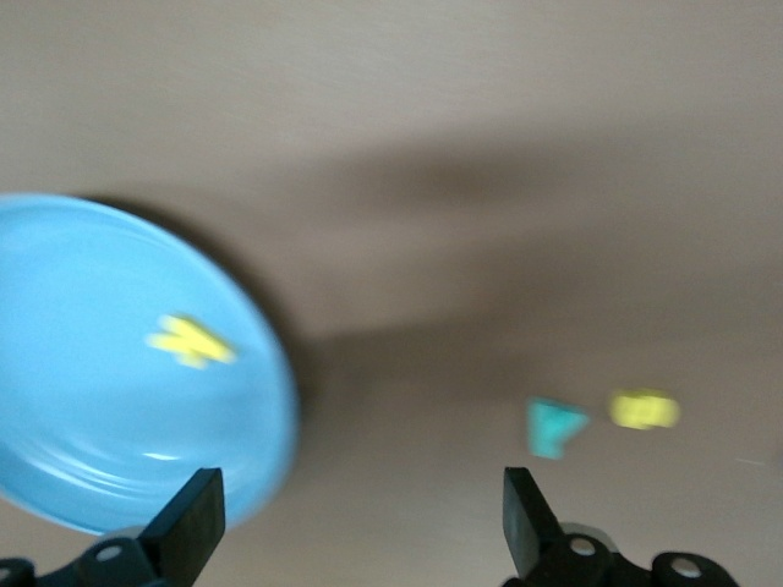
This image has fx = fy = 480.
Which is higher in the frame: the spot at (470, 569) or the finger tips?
the finger tips
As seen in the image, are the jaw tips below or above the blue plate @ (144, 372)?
below
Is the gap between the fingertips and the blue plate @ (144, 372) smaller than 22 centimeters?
yep
